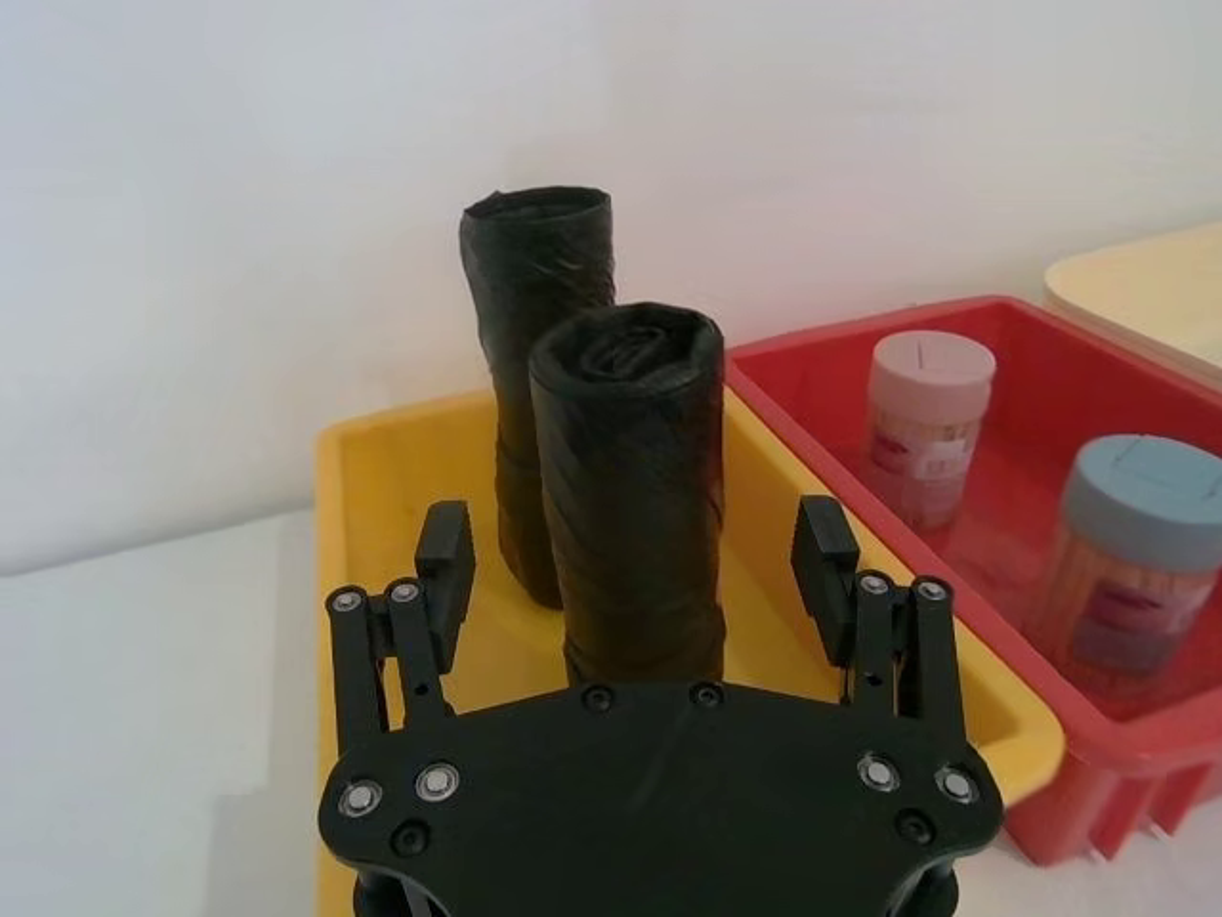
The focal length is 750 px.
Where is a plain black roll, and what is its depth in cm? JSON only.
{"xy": [625, 381], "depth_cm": 16.0}
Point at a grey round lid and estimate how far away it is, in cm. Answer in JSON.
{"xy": [1142, 495], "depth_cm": 24.7}
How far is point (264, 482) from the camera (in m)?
0.394
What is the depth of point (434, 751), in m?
0.109
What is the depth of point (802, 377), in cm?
39.1
